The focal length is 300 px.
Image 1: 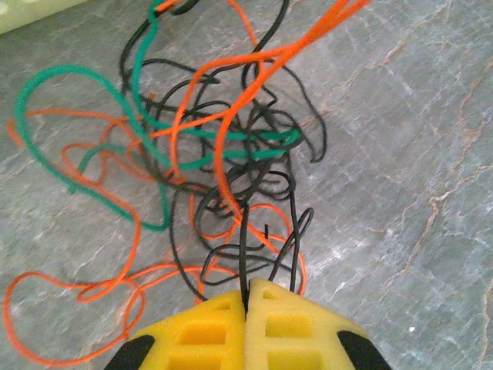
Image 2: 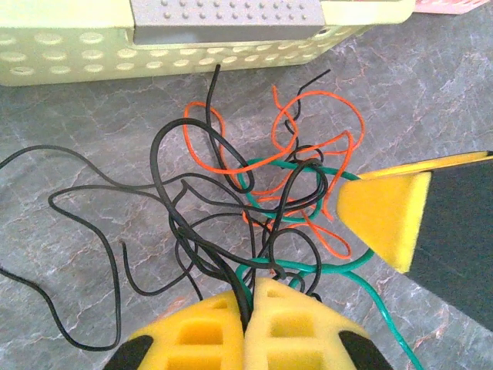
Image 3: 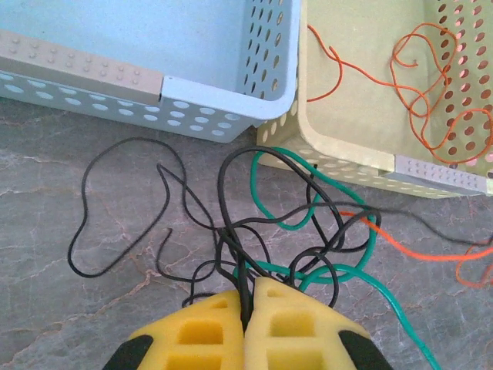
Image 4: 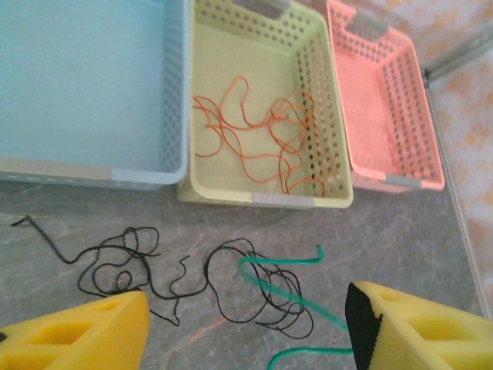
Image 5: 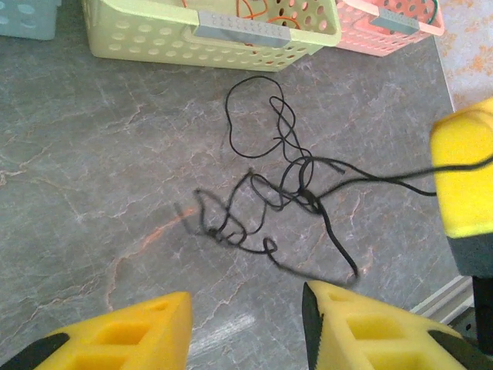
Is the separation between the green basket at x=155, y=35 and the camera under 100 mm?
no

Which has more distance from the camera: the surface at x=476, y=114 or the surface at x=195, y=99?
surface at x=195, y=99

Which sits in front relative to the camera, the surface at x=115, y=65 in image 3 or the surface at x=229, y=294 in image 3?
surface at x=229, y=294 in image 3

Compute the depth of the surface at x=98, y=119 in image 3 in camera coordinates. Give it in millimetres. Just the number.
201

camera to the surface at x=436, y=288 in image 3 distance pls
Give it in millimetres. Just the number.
276

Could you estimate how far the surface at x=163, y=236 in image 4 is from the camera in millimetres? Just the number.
336

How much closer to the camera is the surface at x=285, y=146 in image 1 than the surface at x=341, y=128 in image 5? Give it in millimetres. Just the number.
215

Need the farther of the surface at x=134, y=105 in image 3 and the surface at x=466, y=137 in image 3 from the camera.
surface at x=466, y=137 in image 3

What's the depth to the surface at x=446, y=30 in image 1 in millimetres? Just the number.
179

